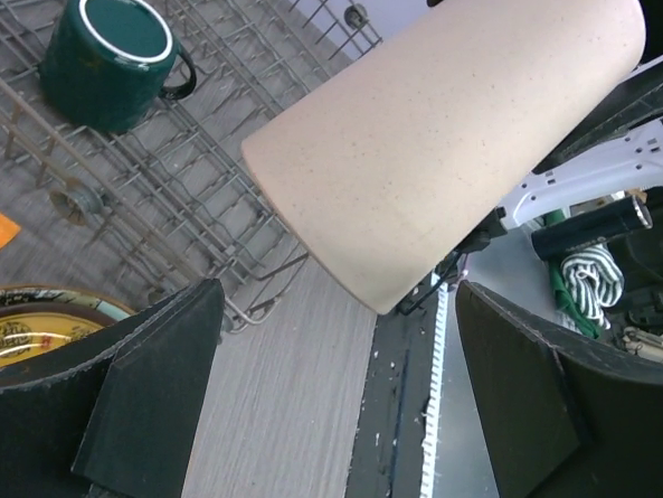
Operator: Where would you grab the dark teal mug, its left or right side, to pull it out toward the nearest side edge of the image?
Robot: left
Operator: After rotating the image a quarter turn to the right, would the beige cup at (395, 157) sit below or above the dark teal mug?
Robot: below
